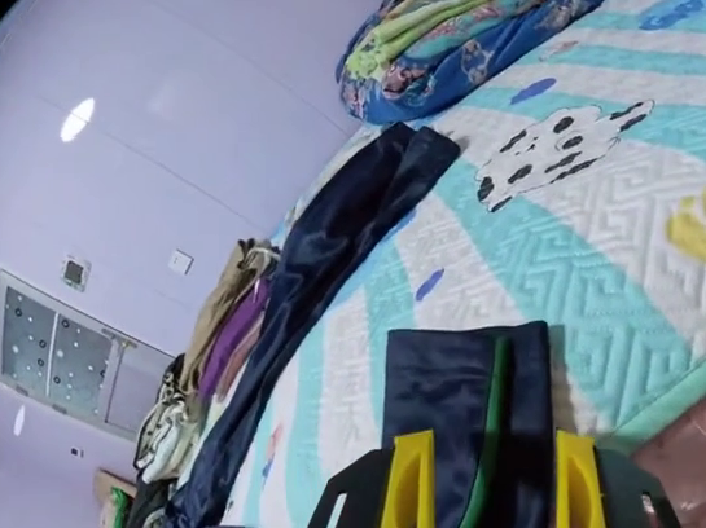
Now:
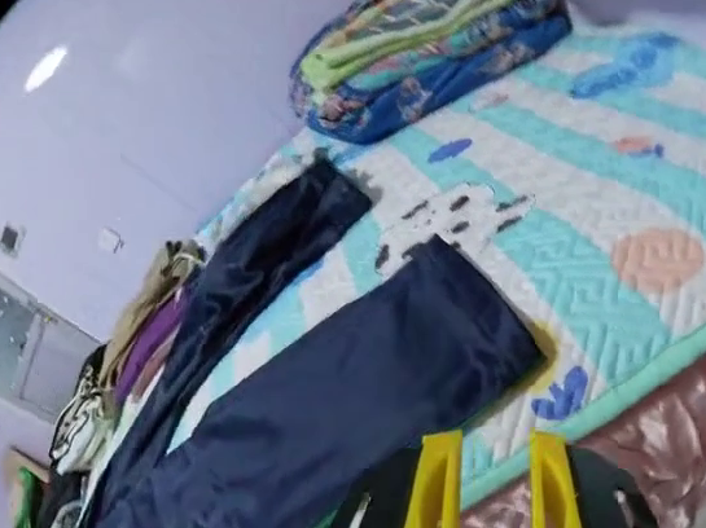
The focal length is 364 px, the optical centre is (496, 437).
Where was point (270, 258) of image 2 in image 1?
[353, 222]
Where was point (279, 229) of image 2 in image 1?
[361, 190]
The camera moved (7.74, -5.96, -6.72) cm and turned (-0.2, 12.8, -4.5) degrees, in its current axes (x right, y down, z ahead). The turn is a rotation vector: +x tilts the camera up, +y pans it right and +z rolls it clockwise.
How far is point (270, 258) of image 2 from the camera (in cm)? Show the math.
In image 1: (353, 222)
Lens distortion: too large to triangulate
Estimated depth: about 47.5 cm
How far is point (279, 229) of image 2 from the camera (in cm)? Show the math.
In image 1: (361, 190)
Lens distortion: too large to triangulate
Estimated depth: about 46.5 cm
